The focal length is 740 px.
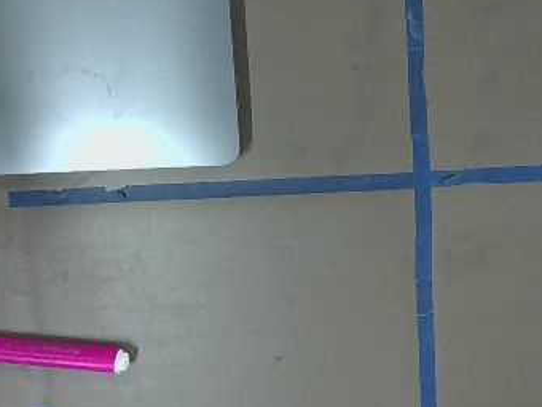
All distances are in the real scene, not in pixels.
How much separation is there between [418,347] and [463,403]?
4.7 cm

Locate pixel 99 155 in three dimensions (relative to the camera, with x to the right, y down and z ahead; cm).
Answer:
(-10.1, -2.9, 45.1)

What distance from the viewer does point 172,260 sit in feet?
1.529

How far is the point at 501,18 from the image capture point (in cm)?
40.8

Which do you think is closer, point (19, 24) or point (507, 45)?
point (507, 45)

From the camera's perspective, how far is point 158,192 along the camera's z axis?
457 millimetres

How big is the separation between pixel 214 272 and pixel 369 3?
0.187 meters

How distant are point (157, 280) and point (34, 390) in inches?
4.39

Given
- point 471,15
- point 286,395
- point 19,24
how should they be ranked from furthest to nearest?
point 286,395 → point 19,24 → point 471,15

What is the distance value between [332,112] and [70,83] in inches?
6.03

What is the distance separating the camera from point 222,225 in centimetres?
45.7

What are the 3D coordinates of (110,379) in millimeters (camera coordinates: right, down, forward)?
(-101, 112, 489)

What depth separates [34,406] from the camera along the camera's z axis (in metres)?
0.500

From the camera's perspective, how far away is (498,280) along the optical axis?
0.441 meters

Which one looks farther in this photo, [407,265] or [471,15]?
[407,265]

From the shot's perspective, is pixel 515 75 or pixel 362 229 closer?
pixel 515 75

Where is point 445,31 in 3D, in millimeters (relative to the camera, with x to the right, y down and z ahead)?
(100, -99, 414)

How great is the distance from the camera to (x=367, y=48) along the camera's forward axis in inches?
16.62

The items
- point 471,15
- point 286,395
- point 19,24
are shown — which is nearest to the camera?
point 471,15

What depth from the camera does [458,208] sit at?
1.427 feet

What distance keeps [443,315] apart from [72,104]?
0.256m

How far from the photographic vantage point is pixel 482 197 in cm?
43.2

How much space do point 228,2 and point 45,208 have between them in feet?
0.556
